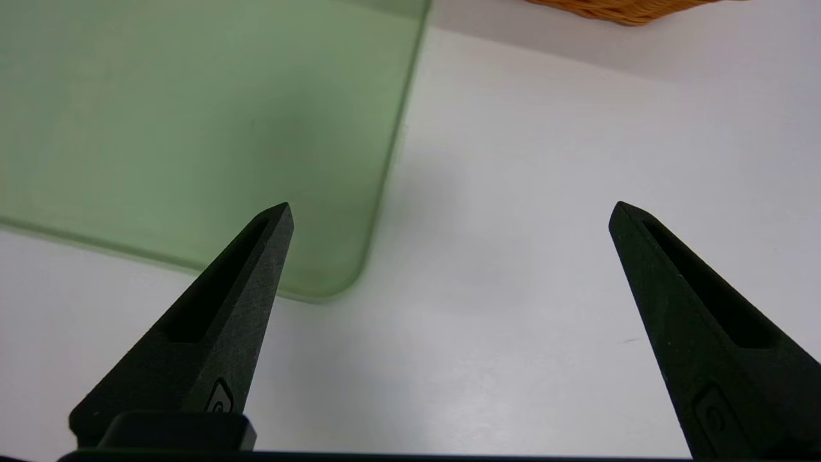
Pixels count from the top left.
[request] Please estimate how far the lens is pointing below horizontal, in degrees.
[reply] 81°
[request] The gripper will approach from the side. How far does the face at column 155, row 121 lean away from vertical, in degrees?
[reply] 90°
